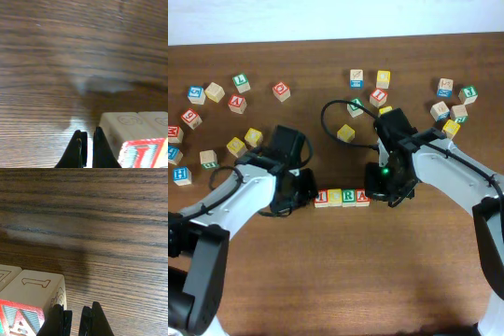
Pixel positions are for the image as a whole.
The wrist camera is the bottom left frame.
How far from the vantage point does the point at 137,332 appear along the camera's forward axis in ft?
0.38

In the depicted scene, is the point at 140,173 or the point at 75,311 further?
the point at 75,311

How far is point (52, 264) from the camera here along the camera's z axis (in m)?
0.11

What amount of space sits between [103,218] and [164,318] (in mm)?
68

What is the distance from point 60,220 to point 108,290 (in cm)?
5.0

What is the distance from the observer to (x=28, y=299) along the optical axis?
0.09m

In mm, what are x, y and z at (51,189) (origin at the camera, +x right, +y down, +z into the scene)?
(-17, -33, 88)

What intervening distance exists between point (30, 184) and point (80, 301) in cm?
7.8

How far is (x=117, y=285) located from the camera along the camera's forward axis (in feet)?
0.34

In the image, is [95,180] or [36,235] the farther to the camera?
[36,235]

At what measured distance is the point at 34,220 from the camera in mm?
98

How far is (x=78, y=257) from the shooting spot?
0.10m

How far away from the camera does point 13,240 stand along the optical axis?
0.11 metres

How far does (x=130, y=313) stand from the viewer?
109 mm

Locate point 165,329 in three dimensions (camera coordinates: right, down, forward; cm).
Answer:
(4.8, 4.6, 10.8)

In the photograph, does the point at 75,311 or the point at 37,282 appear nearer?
the point at 37,282

